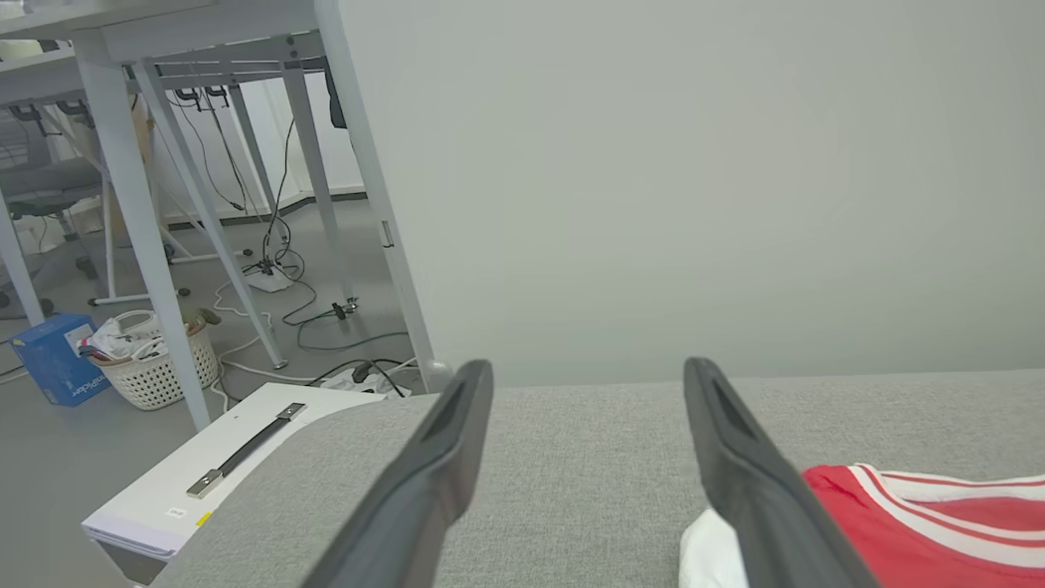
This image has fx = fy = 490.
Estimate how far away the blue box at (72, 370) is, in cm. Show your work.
Real span ≈ 21.3 cm
Endpoints: (44, 321), (89, 398)
Span in the image = √((89 - 44)² + (398 - 321)²) = 89 px
Depth = focal length × real span / span in the image = 490 × 21.3 / 89 = 117.3 cm
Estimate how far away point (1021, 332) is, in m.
0.557
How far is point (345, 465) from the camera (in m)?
0.368
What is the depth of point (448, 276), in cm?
63.4
